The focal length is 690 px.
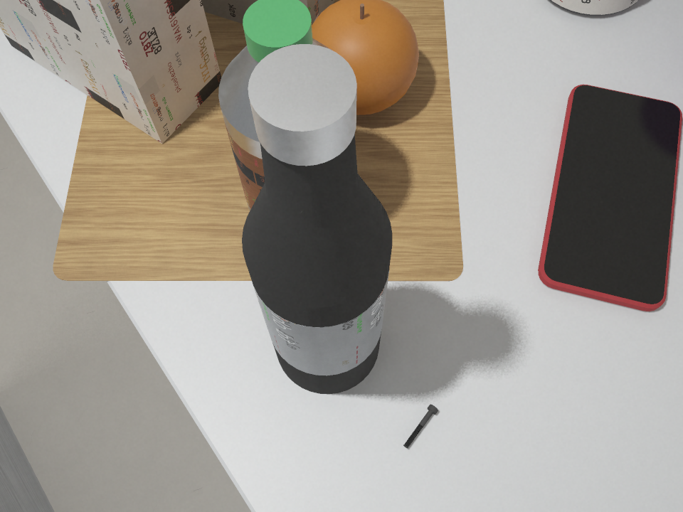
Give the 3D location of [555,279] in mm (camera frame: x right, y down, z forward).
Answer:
(126, 14, 405)

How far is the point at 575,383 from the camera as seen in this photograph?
0.387m

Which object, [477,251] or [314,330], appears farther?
[477,251]

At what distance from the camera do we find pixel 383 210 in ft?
0.887

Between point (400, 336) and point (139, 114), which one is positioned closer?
point (400, 336)

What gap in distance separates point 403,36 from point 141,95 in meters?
0.162

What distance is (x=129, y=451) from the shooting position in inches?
39.94

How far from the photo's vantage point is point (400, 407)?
15.08 inches

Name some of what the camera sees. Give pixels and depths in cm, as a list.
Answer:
- bolt (421, 424): 37.4 cm

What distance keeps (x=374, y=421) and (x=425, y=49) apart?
10.45 inches

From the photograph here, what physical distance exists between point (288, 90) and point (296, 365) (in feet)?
0.609

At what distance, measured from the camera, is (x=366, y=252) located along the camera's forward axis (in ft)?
0.828

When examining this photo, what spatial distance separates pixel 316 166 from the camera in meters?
0.201

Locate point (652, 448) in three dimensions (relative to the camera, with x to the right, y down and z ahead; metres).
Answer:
(0.168, 0.104, 0.372)

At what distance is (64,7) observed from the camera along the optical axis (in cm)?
37.8

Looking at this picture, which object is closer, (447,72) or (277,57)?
(277,57)

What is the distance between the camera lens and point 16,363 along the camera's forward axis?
42.26 inches

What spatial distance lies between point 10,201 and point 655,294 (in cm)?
110.5
